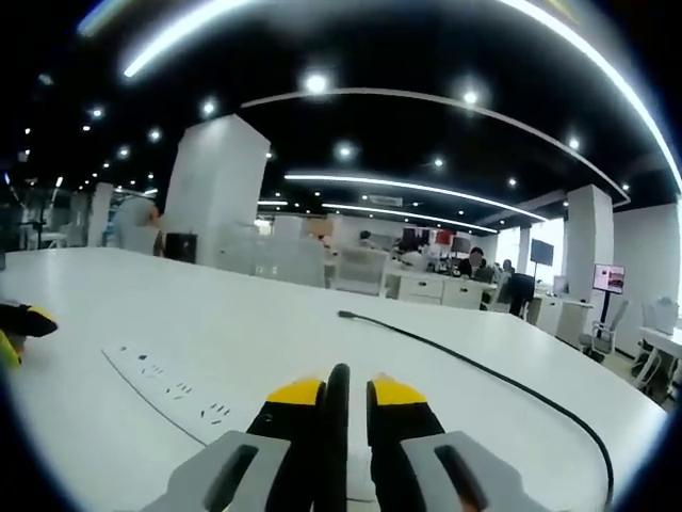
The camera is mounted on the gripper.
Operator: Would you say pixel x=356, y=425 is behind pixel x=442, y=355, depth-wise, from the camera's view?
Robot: no
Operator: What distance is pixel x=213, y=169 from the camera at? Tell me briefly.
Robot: Seen from the camera, pixel x=213, y=169 lies at a depth of 2.18m.
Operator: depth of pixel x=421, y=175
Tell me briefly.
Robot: Relative to the camera, pixel x=421, y=175 sits at a depth of 4.28m.
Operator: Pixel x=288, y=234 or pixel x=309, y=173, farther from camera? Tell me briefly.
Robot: Checking pixel x=288, y=234 against pixel x=309, y=173, the farther from the camera turns out to be pixel x=309, y=173.
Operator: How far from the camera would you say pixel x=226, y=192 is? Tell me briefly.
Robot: Pixel x=226, y=192 appears at a camera distance of 2.44m.
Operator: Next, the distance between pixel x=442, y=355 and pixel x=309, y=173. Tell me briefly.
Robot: The Euclidean distance from pixel x=442, y=355 to pixel x=309, y=173 measures 5.33m.
